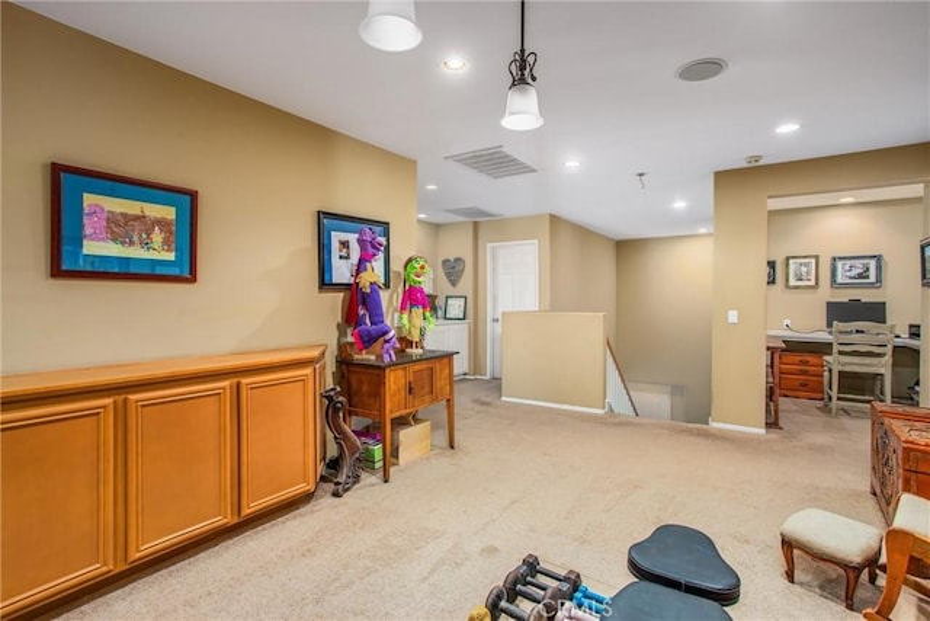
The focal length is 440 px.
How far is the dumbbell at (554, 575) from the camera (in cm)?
193.8
